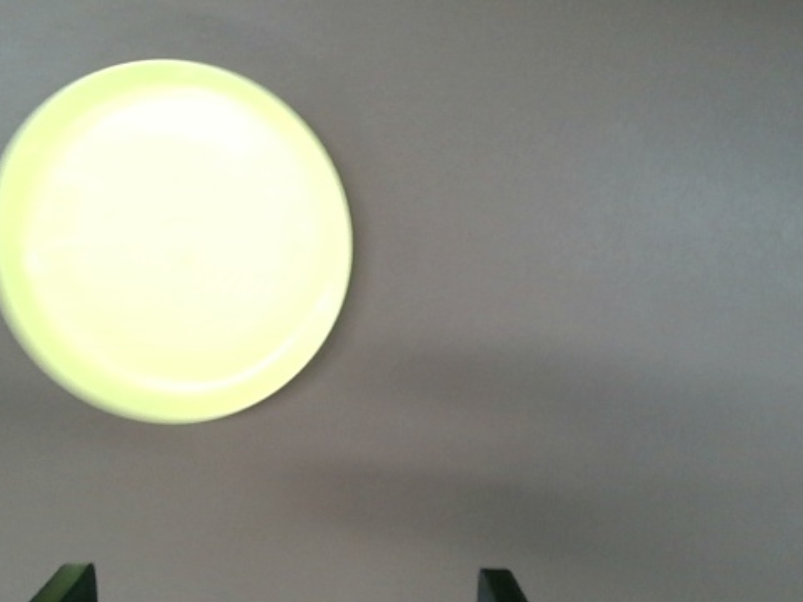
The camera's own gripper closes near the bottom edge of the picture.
- How far past the fingertips, in the pointing direction, is the yellow plate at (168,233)?
- 195 millimetres
- in the cam frame, jaws up or down toward the yellow plate
- up
- Side offset from my fingertips to the yellow plate?
- left by 78 millimetres
